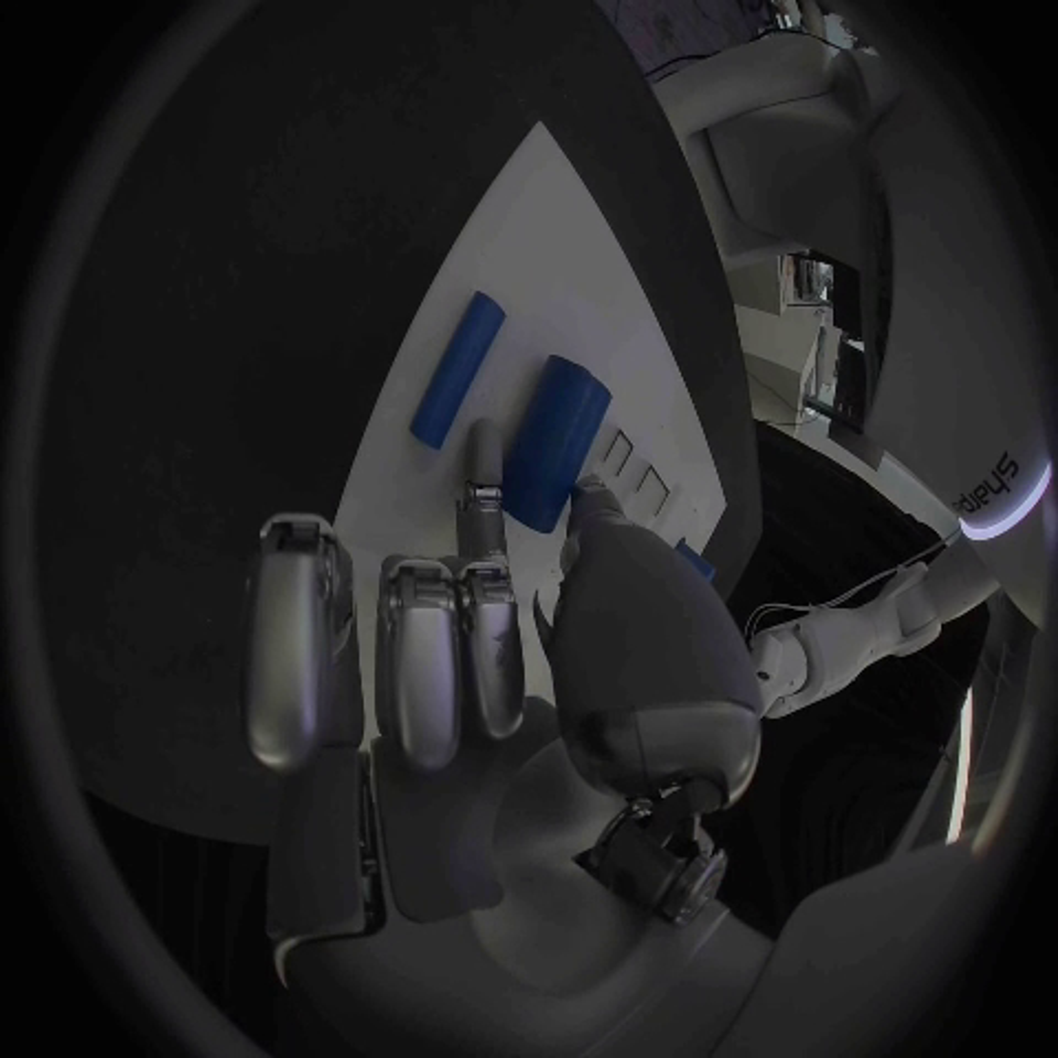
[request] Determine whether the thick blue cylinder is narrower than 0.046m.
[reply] Yes.
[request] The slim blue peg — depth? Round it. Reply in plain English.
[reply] About 0.10m.
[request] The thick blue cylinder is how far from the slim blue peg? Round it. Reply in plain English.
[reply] I'd say 0.05m.
